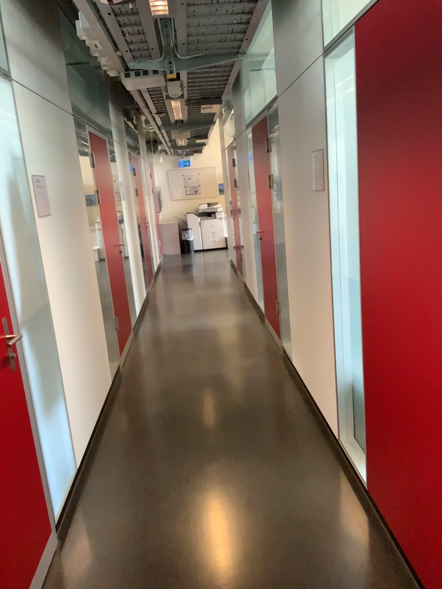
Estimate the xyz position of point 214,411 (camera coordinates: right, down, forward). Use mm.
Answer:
(-42, 876, 3482)

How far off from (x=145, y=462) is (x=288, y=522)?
38.2 inches

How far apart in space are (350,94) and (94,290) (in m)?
2.34

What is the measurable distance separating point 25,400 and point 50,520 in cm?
61

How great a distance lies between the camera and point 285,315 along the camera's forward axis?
405cm

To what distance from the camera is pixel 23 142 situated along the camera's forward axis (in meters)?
2.28

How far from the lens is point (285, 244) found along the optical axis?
3.68 meters

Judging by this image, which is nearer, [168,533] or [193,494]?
[168,533]

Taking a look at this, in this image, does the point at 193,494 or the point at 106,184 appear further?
the point at 106,184

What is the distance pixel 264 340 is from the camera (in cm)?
497

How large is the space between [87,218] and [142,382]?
4.69 ft

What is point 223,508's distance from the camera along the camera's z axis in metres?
2.44

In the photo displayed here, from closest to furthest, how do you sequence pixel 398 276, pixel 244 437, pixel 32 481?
pixel 398 276, pixel 32 481, pixel 244 437

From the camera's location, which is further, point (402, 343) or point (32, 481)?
point (32, 481)

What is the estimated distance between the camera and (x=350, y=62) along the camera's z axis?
7.40 ft

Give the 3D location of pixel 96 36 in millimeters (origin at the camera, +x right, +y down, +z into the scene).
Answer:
(-590, -1202, 2355)

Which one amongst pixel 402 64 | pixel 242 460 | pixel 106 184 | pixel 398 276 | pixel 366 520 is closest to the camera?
pixel 402 64

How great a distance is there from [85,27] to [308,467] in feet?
8.27

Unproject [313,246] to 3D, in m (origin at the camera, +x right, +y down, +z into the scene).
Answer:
(0.58, -0.26, 3.08)

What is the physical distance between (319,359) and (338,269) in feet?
2.57

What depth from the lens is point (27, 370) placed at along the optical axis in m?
2.18

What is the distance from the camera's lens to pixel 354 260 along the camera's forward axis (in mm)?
2303

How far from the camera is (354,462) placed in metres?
2.48
